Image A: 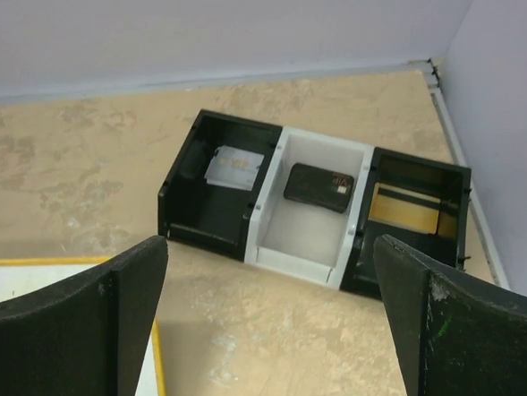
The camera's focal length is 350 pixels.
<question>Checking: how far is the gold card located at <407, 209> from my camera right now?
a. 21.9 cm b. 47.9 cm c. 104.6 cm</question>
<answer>b.</answer>
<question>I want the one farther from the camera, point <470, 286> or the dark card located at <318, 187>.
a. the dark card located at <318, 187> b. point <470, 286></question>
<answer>a.</answer>
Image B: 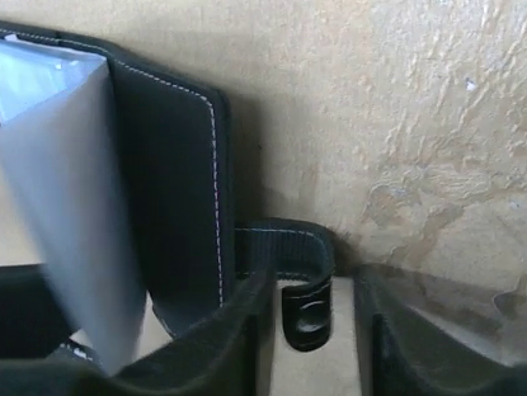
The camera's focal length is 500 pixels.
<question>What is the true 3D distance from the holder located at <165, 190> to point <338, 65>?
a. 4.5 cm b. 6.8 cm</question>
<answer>b.</answer>
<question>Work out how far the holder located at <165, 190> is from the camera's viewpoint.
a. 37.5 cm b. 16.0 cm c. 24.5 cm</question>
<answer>b.</answer>
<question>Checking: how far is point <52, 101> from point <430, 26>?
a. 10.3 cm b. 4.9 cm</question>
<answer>a.</answer>
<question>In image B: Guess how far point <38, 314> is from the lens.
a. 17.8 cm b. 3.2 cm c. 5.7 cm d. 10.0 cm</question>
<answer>a.</answer>
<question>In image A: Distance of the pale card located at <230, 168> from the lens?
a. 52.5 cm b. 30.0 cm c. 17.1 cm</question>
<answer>a.</answer>
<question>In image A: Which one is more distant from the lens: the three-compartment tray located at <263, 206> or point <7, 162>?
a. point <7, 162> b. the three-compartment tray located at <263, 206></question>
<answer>a.</answer>
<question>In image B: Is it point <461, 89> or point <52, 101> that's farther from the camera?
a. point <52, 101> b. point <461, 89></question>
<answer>a.</answer>
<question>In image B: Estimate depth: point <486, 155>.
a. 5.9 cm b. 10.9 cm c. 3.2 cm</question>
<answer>b.</answer>
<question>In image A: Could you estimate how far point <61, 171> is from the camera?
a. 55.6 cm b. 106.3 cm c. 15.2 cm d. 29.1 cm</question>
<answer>a.</answer>
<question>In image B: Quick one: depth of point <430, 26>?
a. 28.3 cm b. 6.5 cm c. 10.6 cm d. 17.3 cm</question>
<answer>c.</answer>
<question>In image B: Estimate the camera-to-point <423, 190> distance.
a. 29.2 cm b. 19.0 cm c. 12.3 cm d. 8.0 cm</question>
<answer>c.</answer>
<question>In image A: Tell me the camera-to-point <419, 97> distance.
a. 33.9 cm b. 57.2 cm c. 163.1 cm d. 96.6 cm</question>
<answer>b.</answer>
